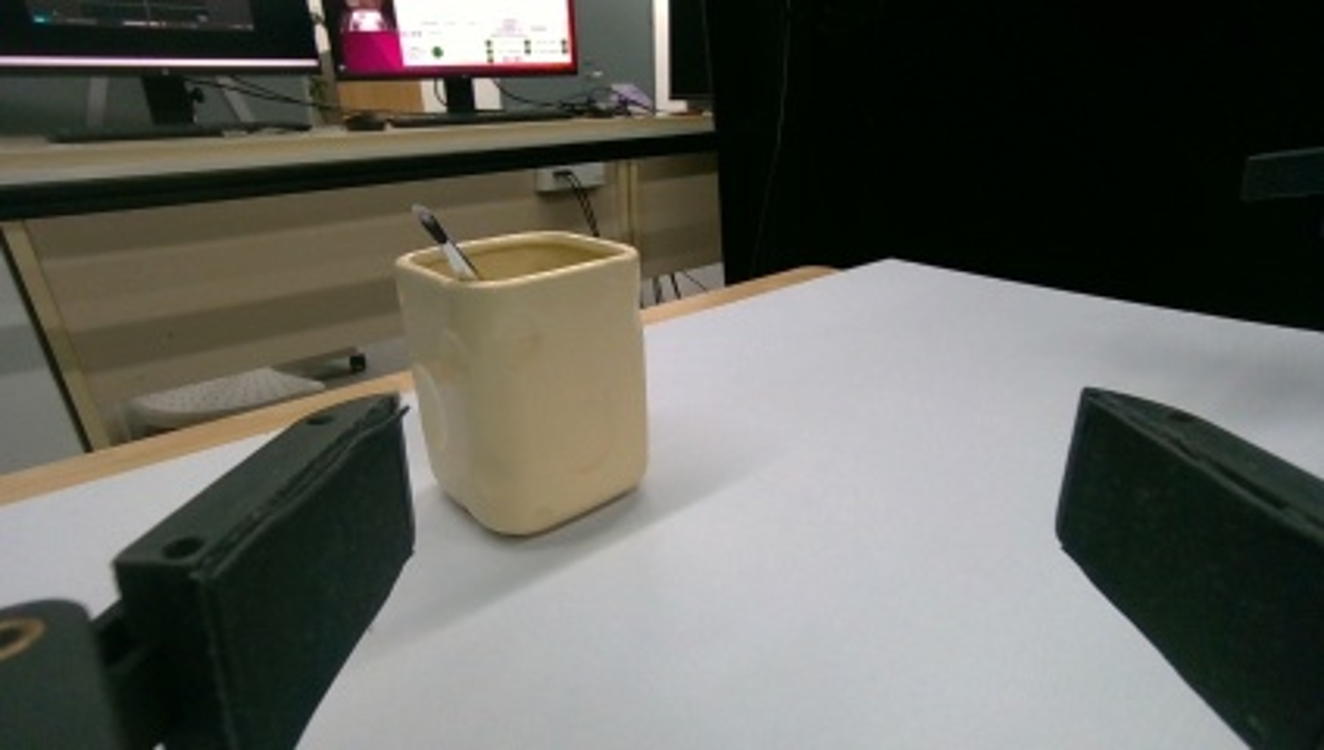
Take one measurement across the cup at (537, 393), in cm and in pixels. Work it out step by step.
Real size ≈ 13.3 cm
Opposite edges: (511, 234), (559, 524)
Apparent size = √((559 − 511)² + (524 − 234)²) = 294 px
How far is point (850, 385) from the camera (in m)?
0.417
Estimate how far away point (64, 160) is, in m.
1.038
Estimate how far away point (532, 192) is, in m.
1.545
